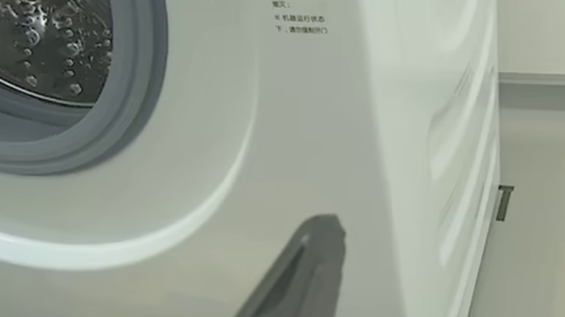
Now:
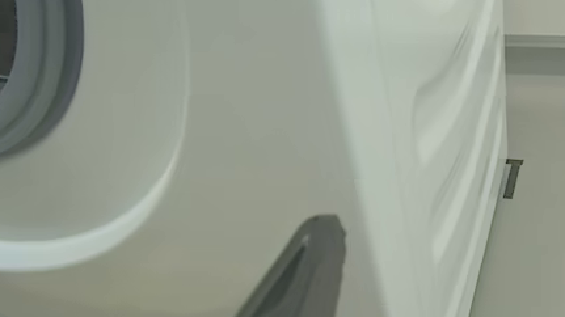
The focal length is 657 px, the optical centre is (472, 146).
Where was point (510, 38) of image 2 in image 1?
[503, 75]
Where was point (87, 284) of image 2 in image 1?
[141, 282]
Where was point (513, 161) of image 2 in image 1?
[505, 187]
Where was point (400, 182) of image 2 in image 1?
[416, 194]
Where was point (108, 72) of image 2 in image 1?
[182, 100]
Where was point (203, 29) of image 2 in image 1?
[272, 66]
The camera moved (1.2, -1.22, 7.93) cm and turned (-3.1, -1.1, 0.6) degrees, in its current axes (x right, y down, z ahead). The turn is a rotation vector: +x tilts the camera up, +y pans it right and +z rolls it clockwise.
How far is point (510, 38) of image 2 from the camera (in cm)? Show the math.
Same point in image 1: (503, 75)
Lens distortion: small
Corrected for the turn = (503, 75) rotated by (3.1, 1.1, -0.6) degrees = (515, 38)
Shift in x = 515 − 510 = 5 px, too small to triangulate
Depth by eye ≈ 99.2 cm
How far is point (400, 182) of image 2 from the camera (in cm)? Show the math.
Same point in image 1: (416, 194)
Lens distortion: small
Corrected for the turn = (416, 194) rotated by (3.1, 1.1, -0.6) degrees = (429, 159)
Shift in x = 429 − 400 = 29 px
Pixels from centre = 429 − 472 = -43 px
Depth = (focal length × move right − pixels from centre × move ahead) / shift = (657 × 1.2 − (-43) × 7.93) / 29 = (788.4 − (-340.99)) / 29 = 1129.39 / 29 = 38.9 cm
